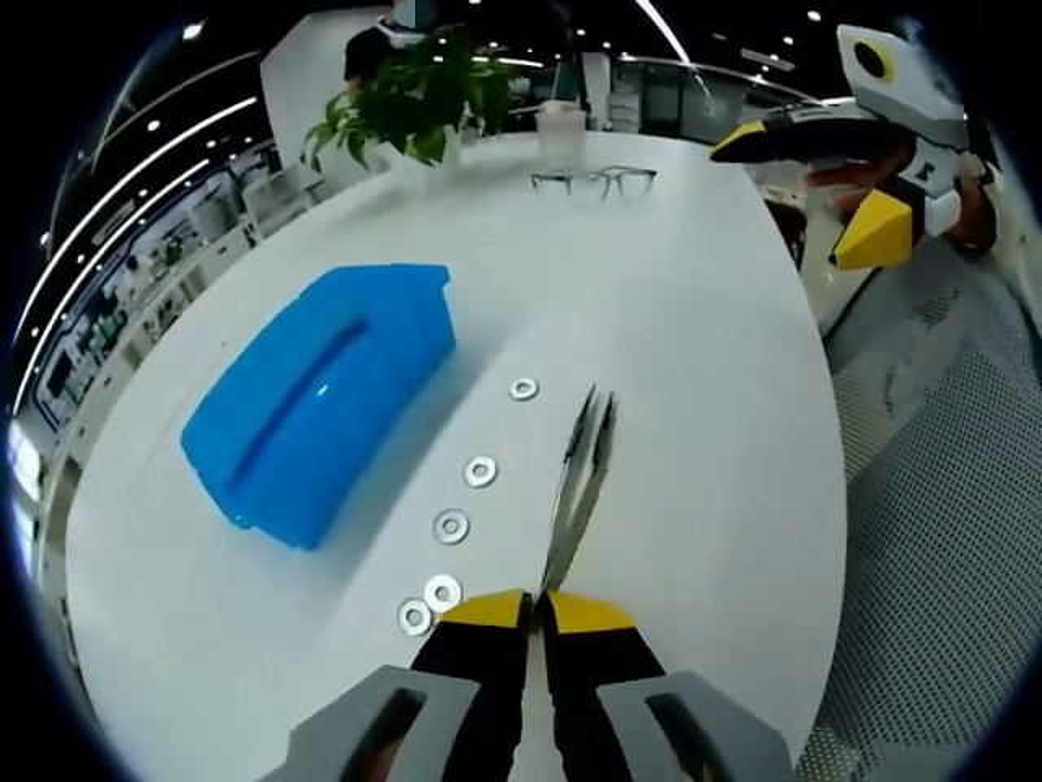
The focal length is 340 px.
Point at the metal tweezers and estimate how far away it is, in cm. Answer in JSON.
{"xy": [573, 512], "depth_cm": 14.3}
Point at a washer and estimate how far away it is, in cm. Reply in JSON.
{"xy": [443, 593], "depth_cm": 12.4}
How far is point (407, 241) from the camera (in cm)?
34.1
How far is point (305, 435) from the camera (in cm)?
11.8
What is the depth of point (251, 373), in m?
0.164
